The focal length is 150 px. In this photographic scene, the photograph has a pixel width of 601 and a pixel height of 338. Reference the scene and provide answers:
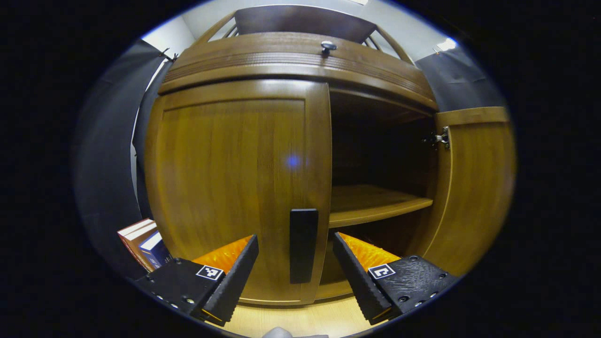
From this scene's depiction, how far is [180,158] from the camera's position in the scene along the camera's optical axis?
14.9 cm

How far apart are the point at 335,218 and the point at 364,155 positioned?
420mm

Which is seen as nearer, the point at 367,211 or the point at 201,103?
the point at 201,103

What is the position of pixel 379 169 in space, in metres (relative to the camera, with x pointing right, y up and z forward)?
(0.271, 0.005, 0.448)

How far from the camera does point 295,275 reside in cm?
17.2

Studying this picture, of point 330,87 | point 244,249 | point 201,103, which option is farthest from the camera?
point 330,87

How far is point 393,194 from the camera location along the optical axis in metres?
0.304

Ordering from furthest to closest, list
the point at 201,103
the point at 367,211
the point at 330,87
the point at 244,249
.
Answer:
the point at 367,211
the point at 330,87
the point at 201,103
the point at 244,249

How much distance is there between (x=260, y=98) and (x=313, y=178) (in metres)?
0.126

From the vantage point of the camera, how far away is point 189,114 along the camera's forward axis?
14.4cm

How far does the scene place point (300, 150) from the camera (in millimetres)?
170

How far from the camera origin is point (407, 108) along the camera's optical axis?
0.654ft

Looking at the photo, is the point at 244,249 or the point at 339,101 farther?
the point at 339,101

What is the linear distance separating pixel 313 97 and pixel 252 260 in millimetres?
217

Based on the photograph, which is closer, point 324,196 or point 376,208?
point 324,196

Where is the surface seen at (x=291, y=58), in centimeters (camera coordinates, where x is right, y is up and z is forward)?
(-1.0, 17.9, 15.5)

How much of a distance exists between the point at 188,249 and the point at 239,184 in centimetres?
16.9

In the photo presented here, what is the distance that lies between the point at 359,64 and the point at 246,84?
179 millimetres

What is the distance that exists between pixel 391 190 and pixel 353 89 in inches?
11.81

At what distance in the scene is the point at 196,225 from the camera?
16.2 centimetres

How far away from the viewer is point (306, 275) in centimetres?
17.4

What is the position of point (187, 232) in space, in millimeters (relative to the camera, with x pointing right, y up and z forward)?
(-166, -105, 161)

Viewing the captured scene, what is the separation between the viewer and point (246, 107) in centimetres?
15.6
